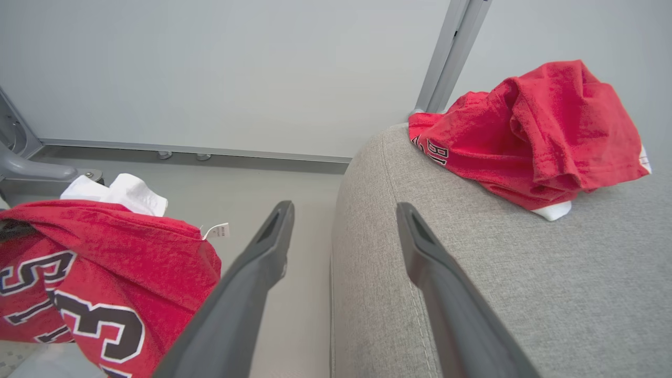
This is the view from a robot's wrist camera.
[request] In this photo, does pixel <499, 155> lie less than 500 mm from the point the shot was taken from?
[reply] yes
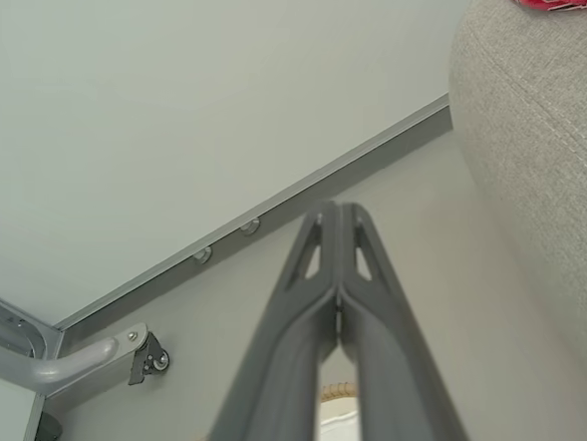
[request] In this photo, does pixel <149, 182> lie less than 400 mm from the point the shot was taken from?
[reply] no
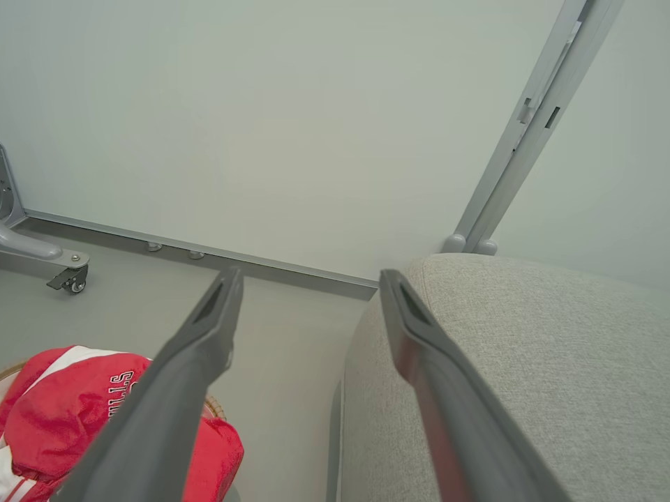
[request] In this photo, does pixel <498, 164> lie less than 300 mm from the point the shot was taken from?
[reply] no
